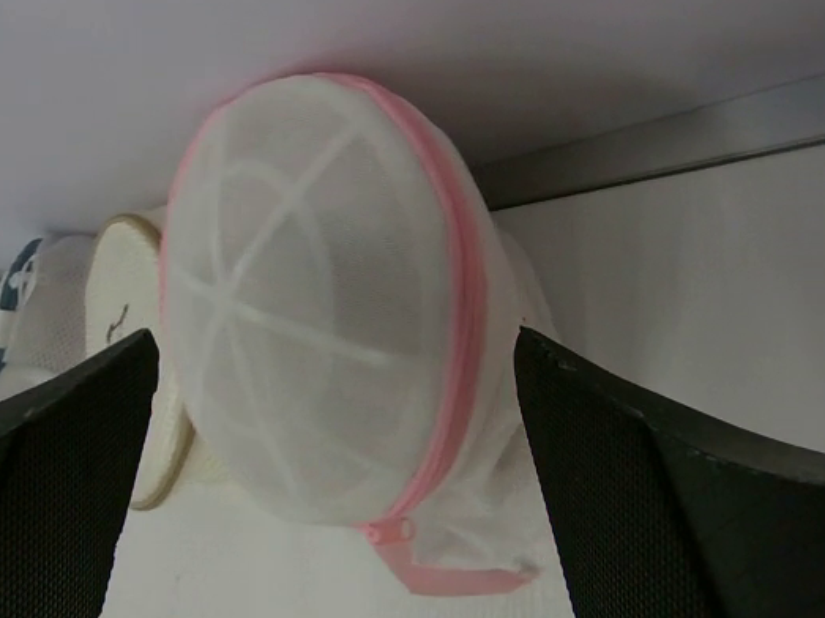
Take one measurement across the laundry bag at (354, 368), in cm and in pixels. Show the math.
Physical size ≈ 13.9 cm
Endpoints: (350, 75), (357, 526)
Size in the image = √((357 − 350)² + (526 − 75)²) = 451 px
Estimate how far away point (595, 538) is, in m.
0.10
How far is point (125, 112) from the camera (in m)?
0.24
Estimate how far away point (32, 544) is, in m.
0.09
